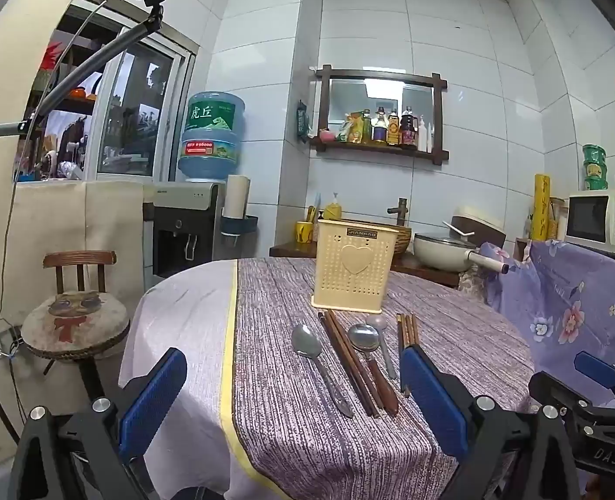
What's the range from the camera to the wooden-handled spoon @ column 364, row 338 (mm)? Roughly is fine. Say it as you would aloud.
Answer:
Three hundred thirty-two millimetres
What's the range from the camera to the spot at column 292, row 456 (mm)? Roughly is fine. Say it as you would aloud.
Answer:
One hundred sixty-two millimetres
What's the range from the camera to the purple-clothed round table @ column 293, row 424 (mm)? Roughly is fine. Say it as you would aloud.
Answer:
One hundred eighty-five millimetres
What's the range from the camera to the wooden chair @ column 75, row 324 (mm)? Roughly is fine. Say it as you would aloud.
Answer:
Four hundred seventeen millimetres
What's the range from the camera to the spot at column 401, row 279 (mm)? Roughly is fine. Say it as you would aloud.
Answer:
Seven hundred sixty-five millimetres
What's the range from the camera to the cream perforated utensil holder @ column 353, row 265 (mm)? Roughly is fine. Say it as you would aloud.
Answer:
Four hundred fifty-six millimetres
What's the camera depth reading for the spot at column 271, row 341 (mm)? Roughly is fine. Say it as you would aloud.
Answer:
Three hundred twenty-eight millimetres
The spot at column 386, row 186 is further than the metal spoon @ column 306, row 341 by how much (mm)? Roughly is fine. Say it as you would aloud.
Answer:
One thousand eighty-five millimetres
